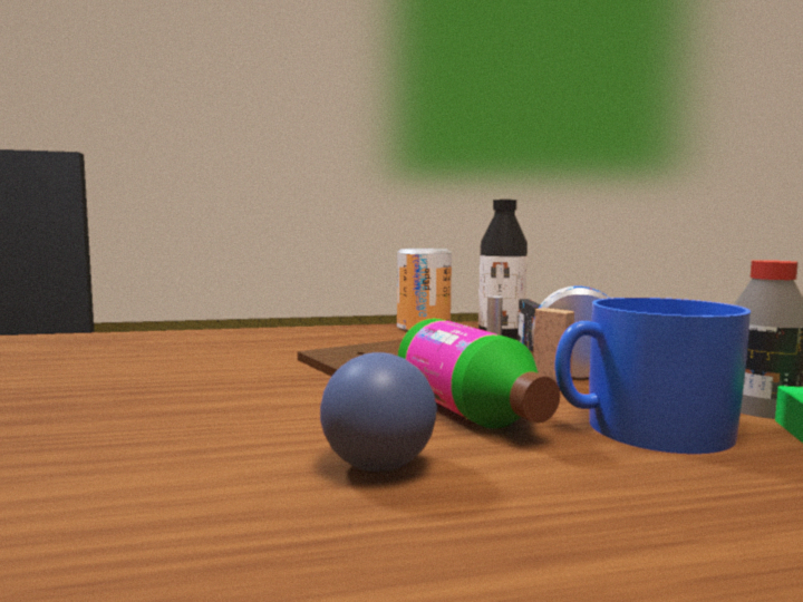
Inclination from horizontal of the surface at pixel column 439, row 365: 73°
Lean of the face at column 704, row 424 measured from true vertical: 2°
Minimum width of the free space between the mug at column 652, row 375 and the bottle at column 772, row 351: 4 cm
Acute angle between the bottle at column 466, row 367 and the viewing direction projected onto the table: 27°
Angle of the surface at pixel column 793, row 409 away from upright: 0°
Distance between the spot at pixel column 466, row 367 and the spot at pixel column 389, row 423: 10 cm
